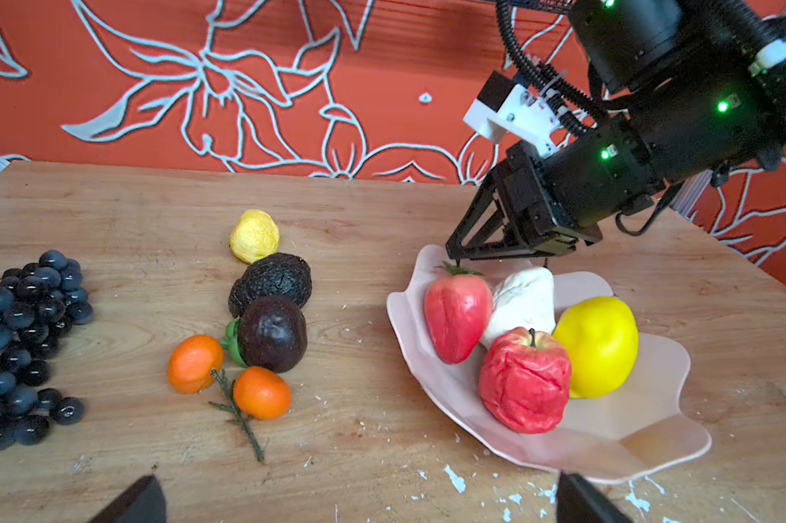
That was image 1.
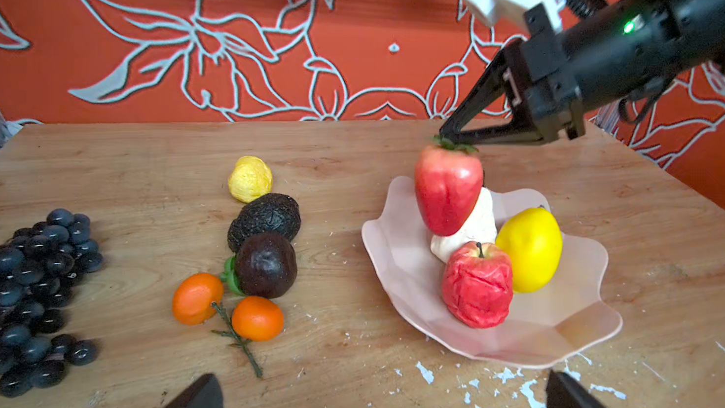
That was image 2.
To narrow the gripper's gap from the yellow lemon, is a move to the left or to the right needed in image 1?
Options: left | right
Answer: left
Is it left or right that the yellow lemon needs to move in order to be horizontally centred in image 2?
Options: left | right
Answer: left
